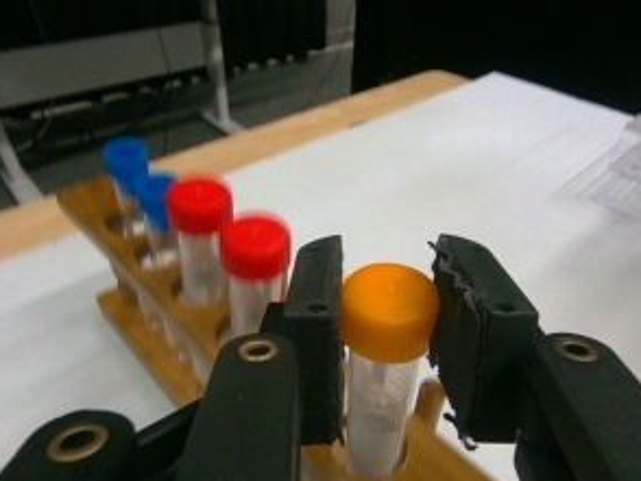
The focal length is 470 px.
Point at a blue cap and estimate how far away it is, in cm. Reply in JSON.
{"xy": [125, 149], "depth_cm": 19.3}
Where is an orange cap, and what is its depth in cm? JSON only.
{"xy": [386, 290], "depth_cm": 9.4}
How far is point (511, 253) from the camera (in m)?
0.352
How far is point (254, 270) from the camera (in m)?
0.134
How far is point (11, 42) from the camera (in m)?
1.504
